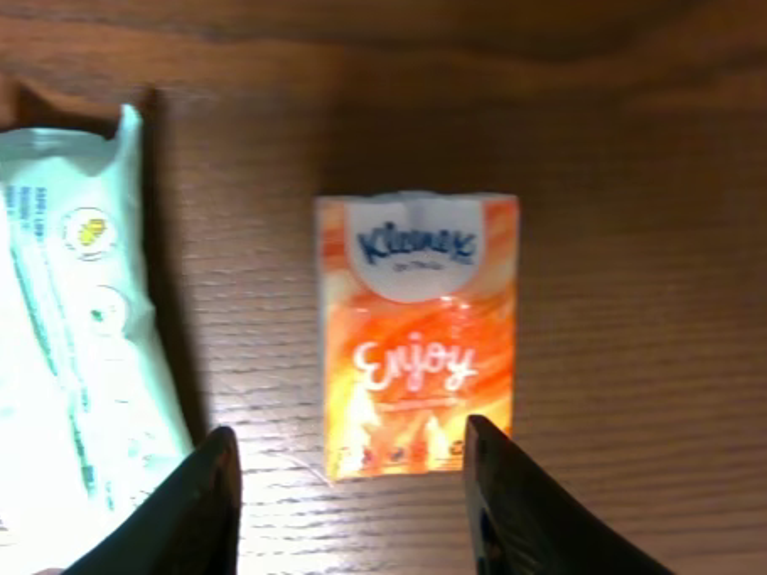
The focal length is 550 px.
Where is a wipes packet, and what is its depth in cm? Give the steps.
Pixel: (417, 248)
Endpoints: (323, 337), (513, 330)
Size in pixels = √((513 - 323)² + (337 - 330)²) = 190 px
True size ≈ 4.6 cm
Depth = focal length · true size / size in pixels = 550 · 4.6 / 190 = 13.3 cm
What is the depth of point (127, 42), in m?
0.152
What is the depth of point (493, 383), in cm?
13.4
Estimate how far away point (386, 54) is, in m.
0.157
